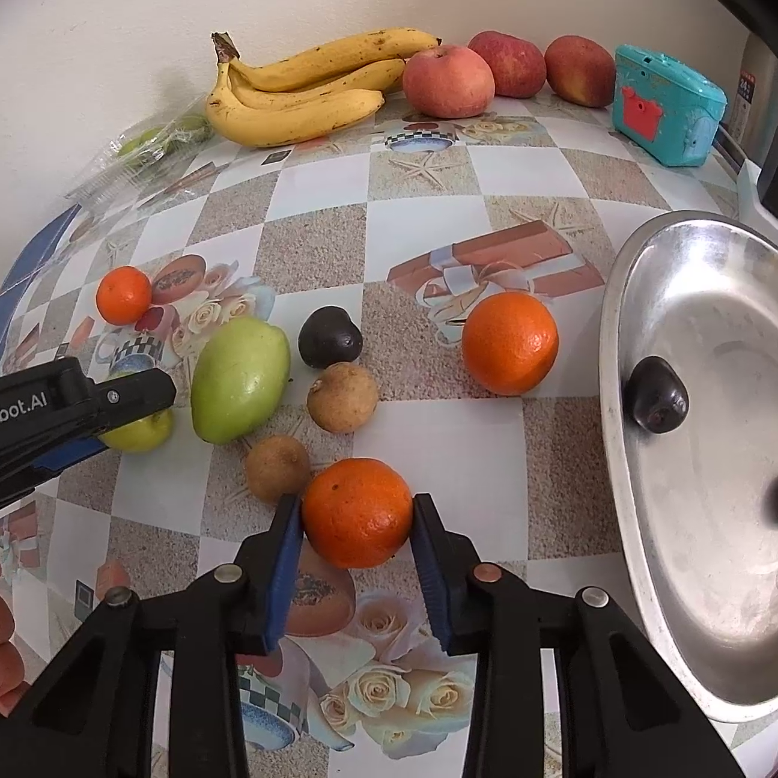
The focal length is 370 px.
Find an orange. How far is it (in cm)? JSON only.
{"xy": [355, 510], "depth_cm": 9.4}
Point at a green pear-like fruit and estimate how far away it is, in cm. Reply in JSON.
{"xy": [145, 434], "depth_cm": 14.7}
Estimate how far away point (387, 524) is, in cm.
9.4
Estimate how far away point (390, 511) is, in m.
0.095
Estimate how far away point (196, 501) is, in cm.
15.0
